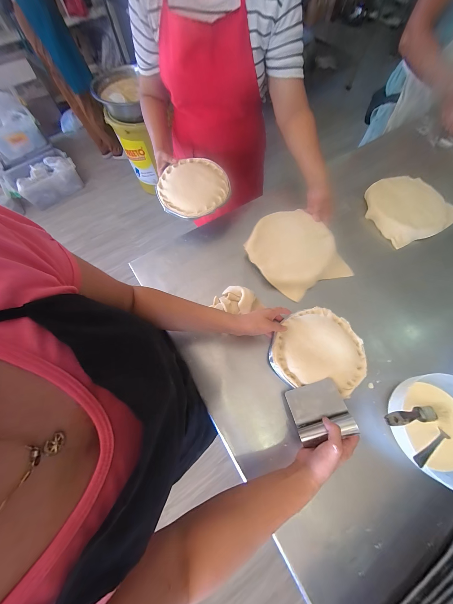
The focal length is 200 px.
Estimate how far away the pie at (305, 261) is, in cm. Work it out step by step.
Opposite edges: (260, 219), (301, 299)
Real span: about 23.7 cm
Apparent span = sqrt((301 - 260)^2 + (299 - 219)^2) = 90 px
Distance = focal length * real span / apparent span = 200 * 23.7 / 90 = 52.7 cm
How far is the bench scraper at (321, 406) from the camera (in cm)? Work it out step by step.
Opposite edges: (324, 379), (344, 437)
Real span: about 11.7 cm
Apparent span = sqrt((344 - 324)^2 + (437 - 379)^2) = 61 px
Distance = focal length * real span / apparent span = 200 * 11.7 / 61 = 38.4 cm
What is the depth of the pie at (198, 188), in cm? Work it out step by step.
Opposite edges: (156, 188), (231, 188)
Real span: about 20.3 cm
Apparent span = 231 - 156 = 75 px
Distance = focal length * real span / apparent span = 200 * 20.3 / 75 = 54.1 cm
